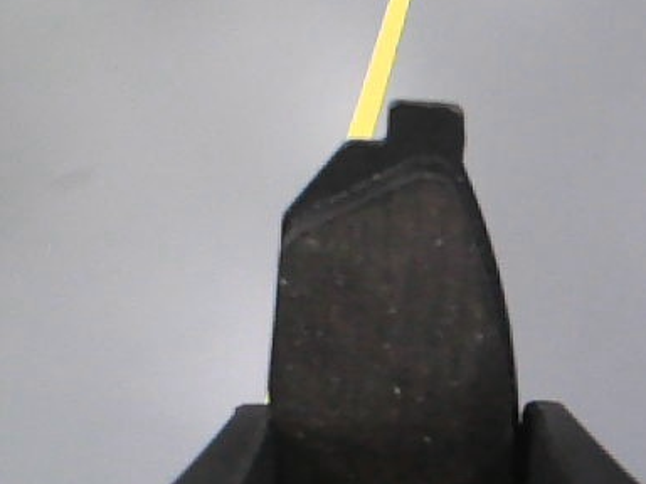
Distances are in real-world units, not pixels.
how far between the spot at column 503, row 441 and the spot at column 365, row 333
about 2.4 cm

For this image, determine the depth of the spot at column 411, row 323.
about 11.4 cm

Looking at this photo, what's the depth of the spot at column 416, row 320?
about 11.4 cm

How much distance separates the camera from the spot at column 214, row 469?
about 9.6 cm

